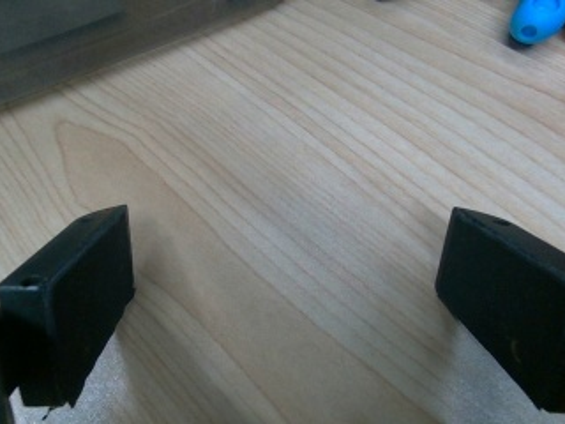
Q1. How much further from the lens than point x=66, y=350 is point x=299, y=32?
Options: 5.5 cm | 8.7 cm
A1. 8.7 cm

Q2. As seen in the photo, which lies farther from the camera: the box wall at x=6, y=53 or point x=29, y=302?
Options: the box wall at x=6, y=53 | point x=29, y=302
A2. the box wall at x=6, y=53

Q3. How far into the scene is point x=248, y=140, counting from the camera?
Options: 12.3 cm | 2.7 cm | 5.8 cm
A3. 12.3 cm

Q4. What's the depth of point x=45, y=59 in this frame?
Options: 12.9 cm | 18.9 cm
A4. 12.9 cm

Q5. Point x=276, y=121 or point x=331, y=308: which one is nearer the camera?
Options: point x=331, y=308 | point x=276, y=121
A5. point x=331, y=308

